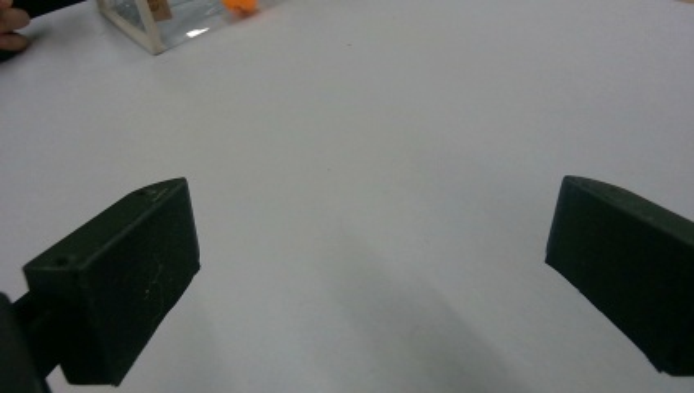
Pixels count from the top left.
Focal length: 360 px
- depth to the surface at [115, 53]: 0.37 m
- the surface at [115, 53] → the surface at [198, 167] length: 0.25 m
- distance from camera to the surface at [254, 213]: 0.19 m
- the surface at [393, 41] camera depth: 0.30 m
